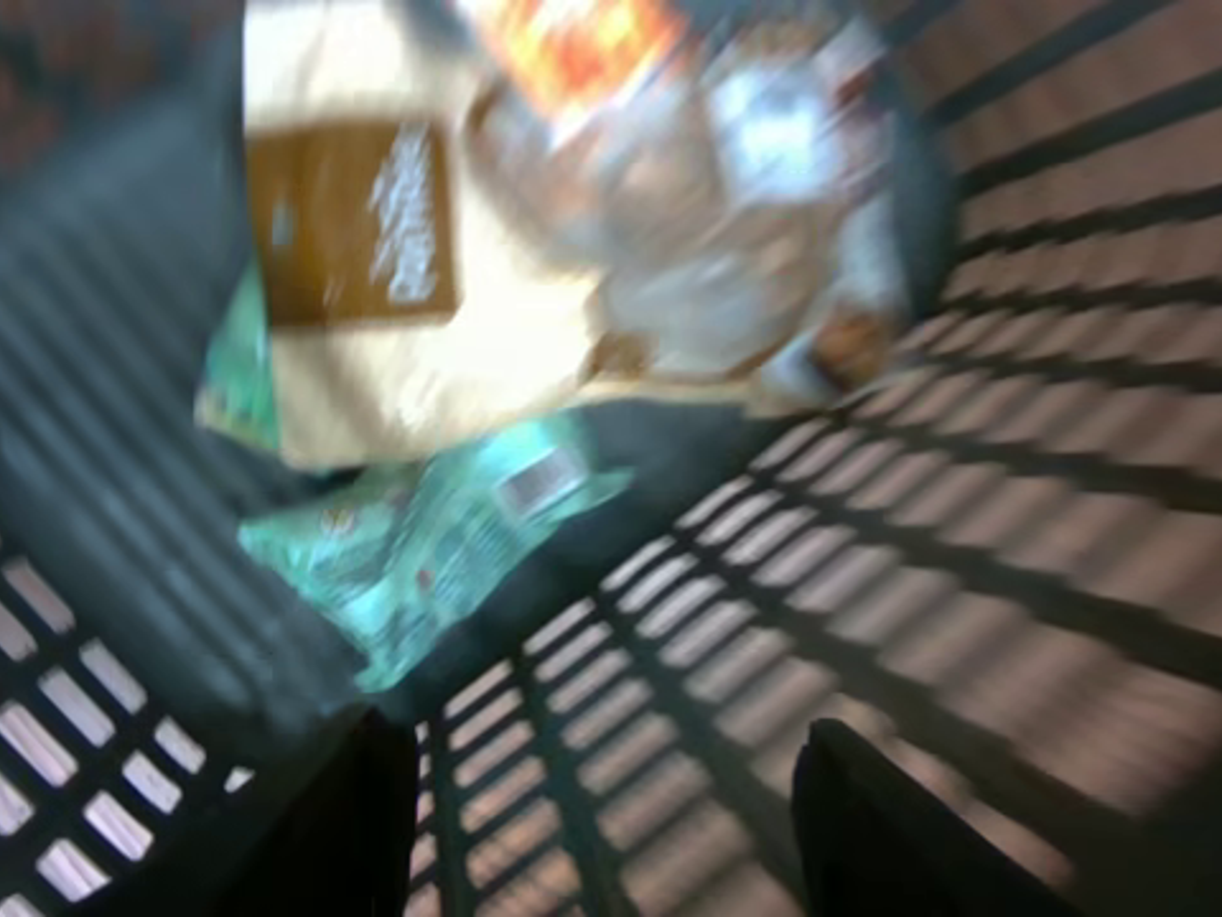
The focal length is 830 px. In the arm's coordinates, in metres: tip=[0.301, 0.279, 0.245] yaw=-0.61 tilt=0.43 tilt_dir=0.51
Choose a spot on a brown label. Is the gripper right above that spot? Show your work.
Brown label: pixel (347, 177)
Spot straight below the gripper: (486, 517)
Error right in the picture ~ -0.045 m
Error up in the picture ~ 0.111 m
Picture right, in the arm's axes = (cos(yaw), sin(yaw)) = (cos(-0.61), sin(-0.61)) = (0.820, -0.573)
Picture up, in the arm's axes = (-sin(yaw), cos(yaw)) = (0.573, 0.820)
Move = error right * picture right + error up * picture up = -0.045 * (0.820, -0.573) + 0.111 * (0.573, 0.820) = (0.027, 0.117) m
New position = tip + move = (0.301, 0.279) + (0.027, 0.117) = (0.328, 0.396) m
Length of the move = sqrt(0.027**2 + 0.117**2) = 0.120 m
Lined up (within 0.02 m)? 0.120 >= 0.02, so no
